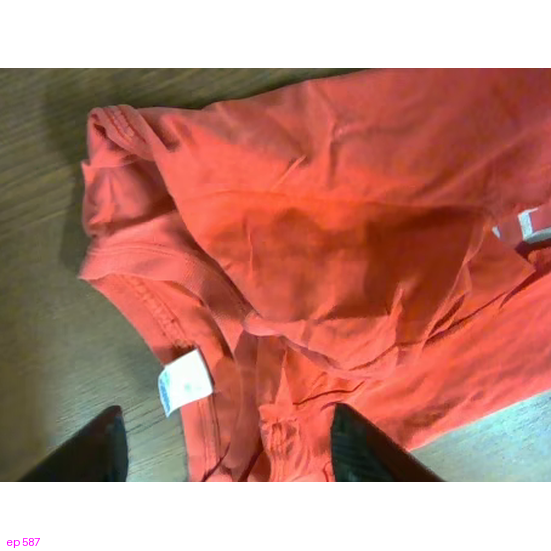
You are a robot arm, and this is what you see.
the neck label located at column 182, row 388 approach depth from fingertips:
13.2 centimetres
